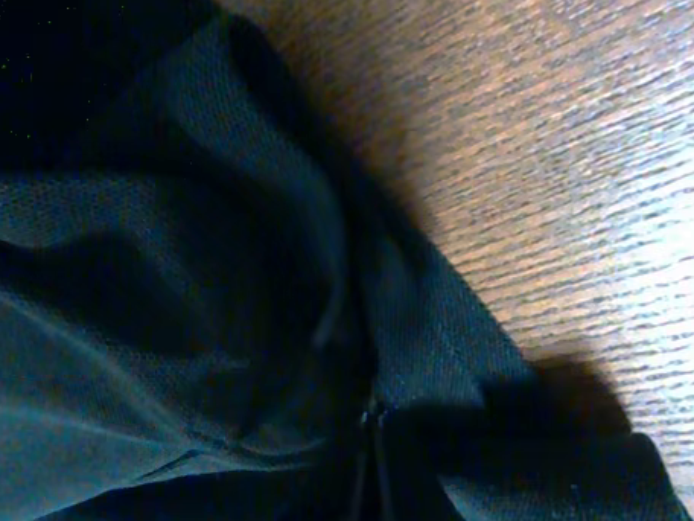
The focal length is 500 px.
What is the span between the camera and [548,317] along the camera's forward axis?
3.52 inches

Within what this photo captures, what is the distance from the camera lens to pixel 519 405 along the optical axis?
99 millimetres

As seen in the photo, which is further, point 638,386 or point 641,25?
point 638,386

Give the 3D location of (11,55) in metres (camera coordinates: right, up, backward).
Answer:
(-0.060, 0.037, -0.091)

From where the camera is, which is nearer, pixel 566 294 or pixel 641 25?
pixel 641 25

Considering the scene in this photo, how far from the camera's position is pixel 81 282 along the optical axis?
10.6cm

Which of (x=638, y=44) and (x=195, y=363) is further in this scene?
(x=195, y=363)

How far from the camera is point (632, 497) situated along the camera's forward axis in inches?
3.60

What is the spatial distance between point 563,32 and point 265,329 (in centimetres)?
7.4

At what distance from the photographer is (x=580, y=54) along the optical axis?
68 mm

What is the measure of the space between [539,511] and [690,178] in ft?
0.224

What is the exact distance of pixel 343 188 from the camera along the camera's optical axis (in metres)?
0.087

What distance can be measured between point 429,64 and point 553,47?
0.018 meters

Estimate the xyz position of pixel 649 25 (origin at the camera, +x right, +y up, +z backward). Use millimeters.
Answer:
(41, 32, -64)

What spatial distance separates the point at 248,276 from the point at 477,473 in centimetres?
6.1

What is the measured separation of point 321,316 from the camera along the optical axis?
99mm

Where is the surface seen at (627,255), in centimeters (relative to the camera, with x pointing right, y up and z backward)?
(4.7, 0.1, -7.9)

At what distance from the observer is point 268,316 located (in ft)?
0.331

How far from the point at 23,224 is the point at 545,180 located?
10.1cm

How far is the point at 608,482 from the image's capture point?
0.093m

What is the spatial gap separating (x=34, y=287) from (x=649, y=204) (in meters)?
0.119
